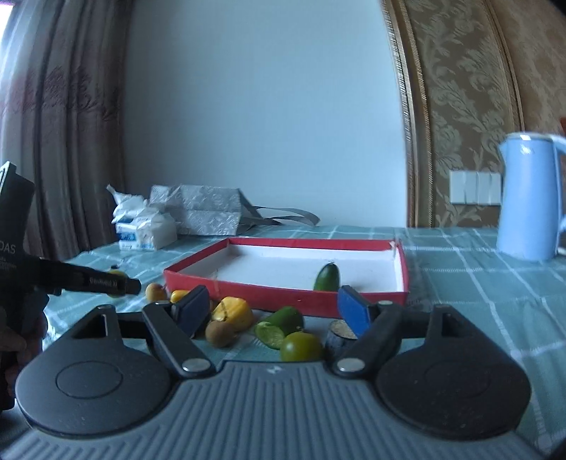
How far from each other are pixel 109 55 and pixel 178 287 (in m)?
1.34

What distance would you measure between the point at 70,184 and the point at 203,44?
0.80m

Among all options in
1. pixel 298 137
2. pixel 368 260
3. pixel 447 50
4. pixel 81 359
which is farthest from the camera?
pixel 298 137

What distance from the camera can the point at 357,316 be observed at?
10.2 centimetres

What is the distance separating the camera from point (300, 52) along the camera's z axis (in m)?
0.76

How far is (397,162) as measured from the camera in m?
0.73

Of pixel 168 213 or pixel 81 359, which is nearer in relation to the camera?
pixel 81 359

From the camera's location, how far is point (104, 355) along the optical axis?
0.171 feet

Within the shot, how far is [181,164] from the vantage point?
103.4 centimetres

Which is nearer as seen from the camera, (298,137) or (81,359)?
(81,359)

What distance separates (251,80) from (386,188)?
0.60 meters

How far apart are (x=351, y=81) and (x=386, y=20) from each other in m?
0.25

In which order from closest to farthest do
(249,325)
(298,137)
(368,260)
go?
(249,325) → (368,260) → (298,137)

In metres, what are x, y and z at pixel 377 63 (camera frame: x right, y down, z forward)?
(0.330, -0.509, 0.672)

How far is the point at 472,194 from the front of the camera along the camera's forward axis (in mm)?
576

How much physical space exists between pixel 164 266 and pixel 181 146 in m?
0.71

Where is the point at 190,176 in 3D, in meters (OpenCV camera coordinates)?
(-0.338, -0.199, 1.029)

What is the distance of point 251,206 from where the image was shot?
69.1 cm

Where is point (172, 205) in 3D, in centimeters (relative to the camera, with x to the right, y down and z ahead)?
(-26.8, -5.3, 66.9)

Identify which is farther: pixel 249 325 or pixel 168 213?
pixel 168 213

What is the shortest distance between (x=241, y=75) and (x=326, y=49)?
32.7cm

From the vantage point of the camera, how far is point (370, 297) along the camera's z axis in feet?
0.75

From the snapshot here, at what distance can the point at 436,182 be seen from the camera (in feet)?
2.03
